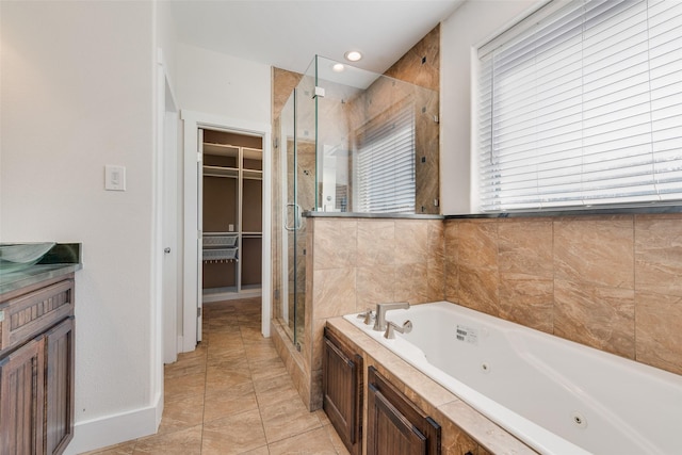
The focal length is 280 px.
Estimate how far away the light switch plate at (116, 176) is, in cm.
141.9
